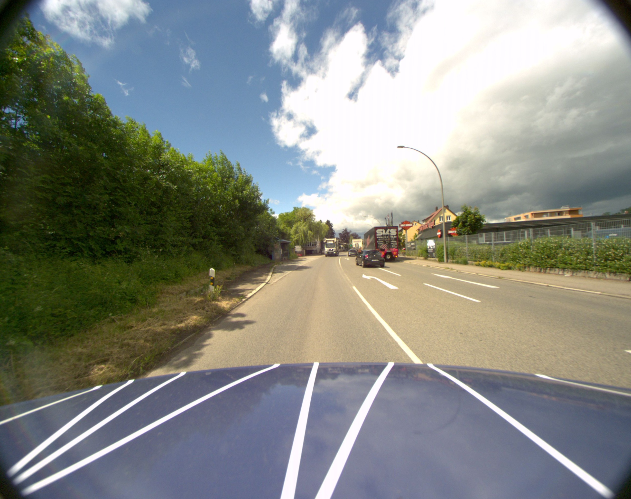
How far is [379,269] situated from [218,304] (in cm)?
1302

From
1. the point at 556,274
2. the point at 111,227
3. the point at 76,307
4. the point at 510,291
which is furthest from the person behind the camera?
the point at 556,274

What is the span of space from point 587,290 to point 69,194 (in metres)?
15.9

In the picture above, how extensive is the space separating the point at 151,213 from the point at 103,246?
2.17m

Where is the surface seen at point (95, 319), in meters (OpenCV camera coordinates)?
(-4.27, 1.30, 4.27)

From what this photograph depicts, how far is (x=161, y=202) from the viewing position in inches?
375

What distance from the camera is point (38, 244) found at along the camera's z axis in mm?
5505

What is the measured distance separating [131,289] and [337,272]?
12.0 meters

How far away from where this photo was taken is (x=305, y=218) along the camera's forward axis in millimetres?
63111

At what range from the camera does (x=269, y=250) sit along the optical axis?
2831cm

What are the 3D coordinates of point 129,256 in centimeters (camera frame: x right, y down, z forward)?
(-634, 17, 751)

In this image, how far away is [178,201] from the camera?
10456 mm

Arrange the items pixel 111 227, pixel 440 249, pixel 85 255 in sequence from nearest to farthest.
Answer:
pixel 85 255
pixel 111 227
pixel 440 249

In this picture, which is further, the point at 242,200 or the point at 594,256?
the point at 242,200

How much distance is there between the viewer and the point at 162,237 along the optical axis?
8.89m

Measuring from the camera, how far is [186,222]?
34.5 ft

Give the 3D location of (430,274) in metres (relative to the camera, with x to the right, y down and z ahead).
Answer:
(6.80, 1.33, 13.28)

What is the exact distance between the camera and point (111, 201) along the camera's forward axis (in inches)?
271

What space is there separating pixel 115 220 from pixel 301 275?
935 centimetres

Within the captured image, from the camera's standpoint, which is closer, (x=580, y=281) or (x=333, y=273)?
(x=580, y=281)

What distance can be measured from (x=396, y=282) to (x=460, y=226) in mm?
14531

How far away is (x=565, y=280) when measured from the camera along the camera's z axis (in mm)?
8948

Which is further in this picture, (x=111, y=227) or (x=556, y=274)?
(x=556, y=274)
